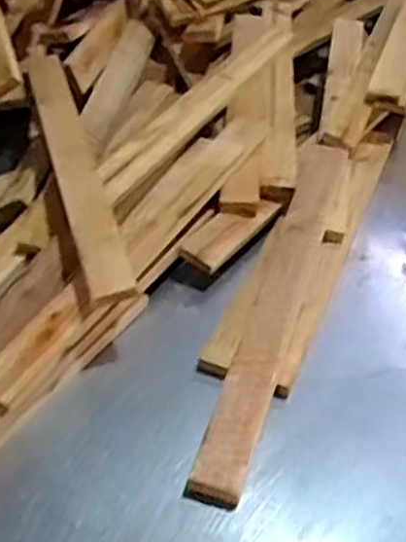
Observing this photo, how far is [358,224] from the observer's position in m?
0.935

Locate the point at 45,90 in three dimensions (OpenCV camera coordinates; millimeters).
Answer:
(-229, -263, 1036)

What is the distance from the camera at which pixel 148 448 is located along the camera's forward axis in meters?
0.718

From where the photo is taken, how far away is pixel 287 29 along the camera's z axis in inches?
50.66

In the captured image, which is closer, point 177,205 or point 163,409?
point 163,409

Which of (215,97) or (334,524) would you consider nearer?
(334,524)

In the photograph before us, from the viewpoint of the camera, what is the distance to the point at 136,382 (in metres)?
0.778

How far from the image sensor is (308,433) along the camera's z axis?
70.6 cm

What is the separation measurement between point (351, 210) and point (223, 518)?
1.496ft

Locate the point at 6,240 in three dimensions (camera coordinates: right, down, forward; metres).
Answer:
(-0.248, -0.039, 0.911)

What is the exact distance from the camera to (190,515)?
25.90 inches

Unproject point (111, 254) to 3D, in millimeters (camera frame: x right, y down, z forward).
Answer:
(-100, -18, 782)

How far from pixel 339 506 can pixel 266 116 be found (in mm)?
596

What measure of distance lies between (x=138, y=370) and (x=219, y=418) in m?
0.135

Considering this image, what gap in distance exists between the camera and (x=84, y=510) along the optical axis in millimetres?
671

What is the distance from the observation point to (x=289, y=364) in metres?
0.752

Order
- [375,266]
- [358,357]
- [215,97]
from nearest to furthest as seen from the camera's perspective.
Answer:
1. [358,357]
2. [375,266]
3. [215,97]

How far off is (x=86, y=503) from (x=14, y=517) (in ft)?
0.215

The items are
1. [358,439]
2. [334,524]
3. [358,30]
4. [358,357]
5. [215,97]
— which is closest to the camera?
[334,524]

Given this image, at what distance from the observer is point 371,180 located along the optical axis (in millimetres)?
1020

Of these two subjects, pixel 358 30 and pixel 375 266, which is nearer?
pixel 375 266

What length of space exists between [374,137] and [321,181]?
204 mm

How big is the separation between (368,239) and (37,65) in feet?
1.841
